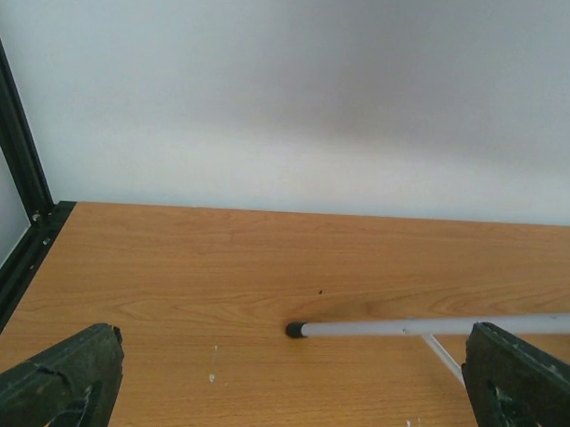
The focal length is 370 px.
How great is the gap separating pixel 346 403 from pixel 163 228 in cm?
34.4

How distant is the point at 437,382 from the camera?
0.409 meters

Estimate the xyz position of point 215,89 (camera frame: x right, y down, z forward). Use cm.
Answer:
(-9.3, -16.6, 48.8)

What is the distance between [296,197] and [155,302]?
28.0 cm

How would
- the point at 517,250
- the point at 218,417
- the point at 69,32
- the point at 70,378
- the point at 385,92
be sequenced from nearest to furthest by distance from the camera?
the point at 70,378 < the point at 218,417 < the point at 69,32 < the point at 385,92 < the point at 517,250

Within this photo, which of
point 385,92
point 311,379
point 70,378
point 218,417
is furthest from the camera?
point 385,92

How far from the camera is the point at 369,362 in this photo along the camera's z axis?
41.8 centimetres

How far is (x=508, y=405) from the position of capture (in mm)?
79

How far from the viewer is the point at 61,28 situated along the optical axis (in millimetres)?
428

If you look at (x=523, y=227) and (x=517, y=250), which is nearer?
(x=517, y=250)

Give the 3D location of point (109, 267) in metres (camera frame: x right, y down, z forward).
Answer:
(-0.227, 0.070, 0.473)

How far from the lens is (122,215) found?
0.556 meters

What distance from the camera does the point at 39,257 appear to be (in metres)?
0.485

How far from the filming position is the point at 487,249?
612 millimetres

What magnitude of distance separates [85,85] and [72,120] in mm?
57

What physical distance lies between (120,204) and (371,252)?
15.76 inches

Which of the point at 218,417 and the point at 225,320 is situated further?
the point at 225,320

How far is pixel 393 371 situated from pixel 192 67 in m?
0.443

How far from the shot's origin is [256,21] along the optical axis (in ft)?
1.443

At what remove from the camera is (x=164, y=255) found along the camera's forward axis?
50.4 centimetres

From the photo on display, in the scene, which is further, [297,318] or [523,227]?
[523,227]

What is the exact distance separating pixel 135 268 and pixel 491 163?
1.900 feet

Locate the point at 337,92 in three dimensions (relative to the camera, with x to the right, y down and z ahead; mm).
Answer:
(73, -167, 506)
